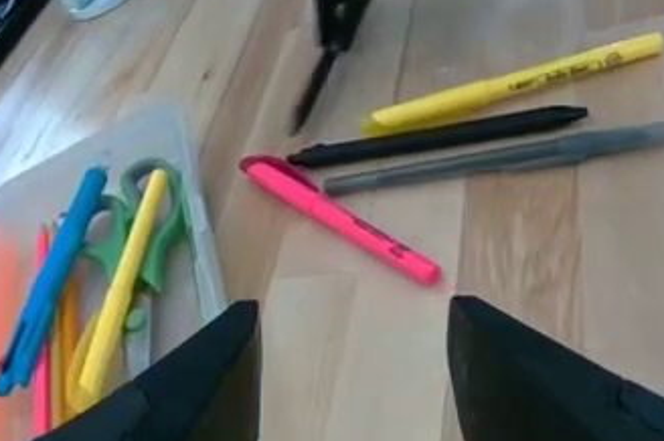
Query: If a crop box centered on the pink pen seen at (347, 217) were slid until it was centered on the yellow pen seen at (519, 83), would it slide right or left?
Result: Right.
Query: Compared with the black pen seen at (446, 140), does the pink pen seen at (347, 217) have more room between it and the photo's bottom edge?
Result: No.
Query: In a horizontally flipped copy of this photo, which side would the grey pen seen at (519, 156) be on compared with the pink pen seen at (347, 217), right or left?
Result: Left.
Query: Which is safer from a crop that removes the top part of the photo, the yellow pen seen at (519, 83) or the pink pen seen at (347, 217)?
Result: The pink pen.
